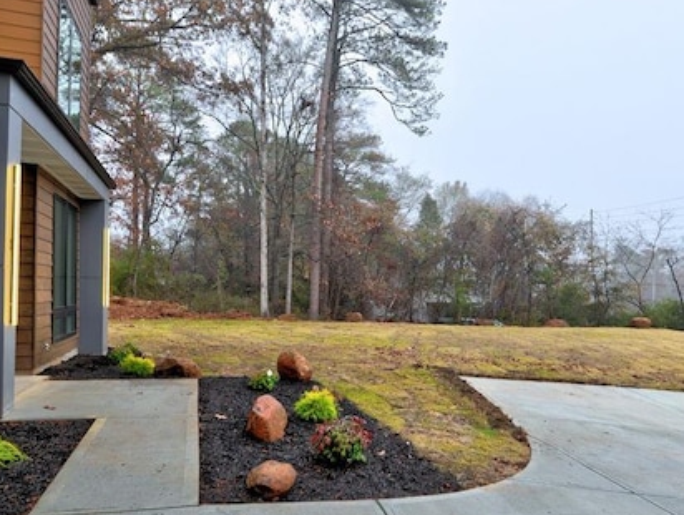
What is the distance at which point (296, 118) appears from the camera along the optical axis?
61.0ft

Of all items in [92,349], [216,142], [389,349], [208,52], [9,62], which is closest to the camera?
[9,62]

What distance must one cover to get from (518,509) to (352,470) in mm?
1081

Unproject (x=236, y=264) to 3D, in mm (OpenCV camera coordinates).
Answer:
(-3804, 317, 19838)

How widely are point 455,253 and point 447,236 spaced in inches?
26.6

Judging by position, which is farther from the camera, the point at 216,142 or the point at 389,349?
the point at 216,142

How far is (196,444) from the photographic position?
145 inches

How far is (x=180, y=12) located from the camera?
49.0 ft

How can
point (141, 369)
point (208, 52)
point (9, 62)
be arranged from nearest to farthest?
point (9, 62) < point (141, 369) < point (208, 52)

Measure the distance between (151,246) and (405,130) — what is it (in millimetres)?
9341

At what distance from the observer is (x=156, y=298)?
57.2 feet

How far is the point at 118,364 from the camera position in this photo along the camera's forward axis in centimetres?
652

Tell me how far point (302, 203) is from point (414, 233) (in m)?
4.20

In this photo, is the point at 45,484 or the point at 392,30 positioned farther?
the point at 392,30

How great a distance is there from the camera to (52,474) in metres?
3.20

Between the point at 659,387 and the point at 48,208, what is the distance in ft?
27.8

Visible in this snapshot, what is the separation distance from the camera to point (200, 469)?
3.32 metres

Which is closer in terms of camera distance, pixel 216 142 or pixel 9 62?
pixel 9 62

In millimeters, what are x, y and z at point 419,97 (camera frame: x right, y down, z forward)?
(2560, -5173, 17131)

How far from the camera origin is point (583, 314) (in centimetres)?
1820

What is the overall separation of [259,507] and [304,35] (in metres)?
17.3

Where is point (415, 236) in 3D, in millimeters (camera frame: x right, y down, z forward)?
(2665, -715, 18441)

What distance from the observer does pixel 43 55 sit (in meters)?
6.01
